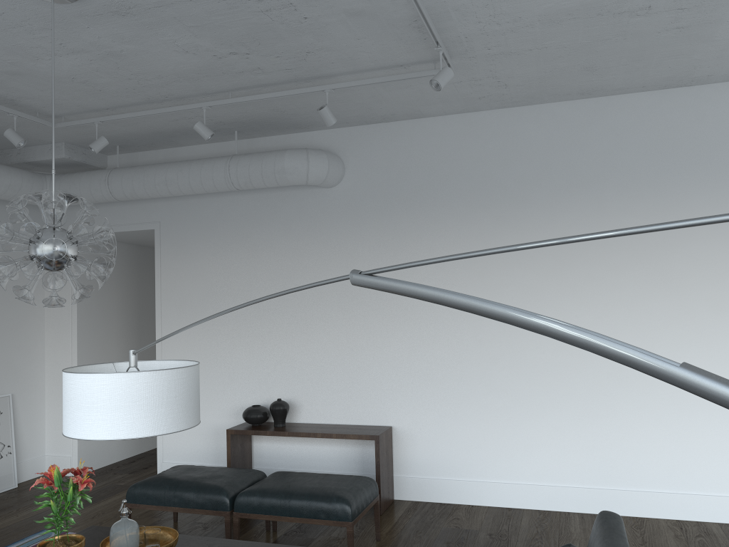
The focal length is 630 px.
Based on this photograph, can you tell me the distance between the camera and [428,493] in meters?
5.24

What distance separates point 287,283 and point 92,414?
151 inches

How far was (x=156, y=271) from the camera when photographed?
616 cm

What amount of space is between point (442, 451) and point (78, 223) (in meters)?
3.47

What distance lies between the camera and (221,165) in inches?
216

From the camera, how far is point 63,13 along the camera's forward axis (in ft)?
10.9

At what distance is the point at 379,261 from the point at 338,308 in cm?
56

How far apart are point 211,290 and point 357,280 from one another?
16.4ft

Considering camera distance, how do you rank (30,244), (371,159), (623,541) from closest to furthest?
(623,541), (30,244), (371,159)

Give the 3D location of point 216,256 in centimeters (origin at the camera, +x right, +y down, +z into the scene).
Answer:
(-139, -16, 596)

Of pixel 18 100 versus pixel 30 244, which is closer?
pixel 30 244

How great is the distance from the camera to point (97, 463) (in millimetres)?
6629

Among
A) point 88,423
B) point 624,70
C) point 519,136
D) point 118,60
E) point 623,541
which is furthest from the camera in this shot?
point 519,136

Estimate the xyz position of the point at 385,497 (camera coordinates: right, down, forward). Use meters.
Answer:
(0.17, 1.79, 5.06)

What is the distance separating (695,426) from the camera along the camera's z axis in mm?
4658

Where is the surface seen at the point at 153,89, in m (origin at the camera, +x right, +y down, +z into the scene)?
(-1.51, -1.31, 4.51)

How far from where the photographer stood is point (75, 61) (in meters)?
3.97

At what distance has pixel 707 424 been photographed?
463cm

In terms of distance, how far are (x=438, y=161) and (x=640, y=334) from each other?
210 cm

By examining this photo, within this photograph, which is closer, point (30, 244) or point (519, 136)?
point (30, 244)

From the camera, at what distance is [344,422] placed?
217 inches

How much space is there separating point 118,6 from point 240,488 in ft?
10.1

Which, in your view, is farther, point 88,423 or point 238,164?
point 238,164
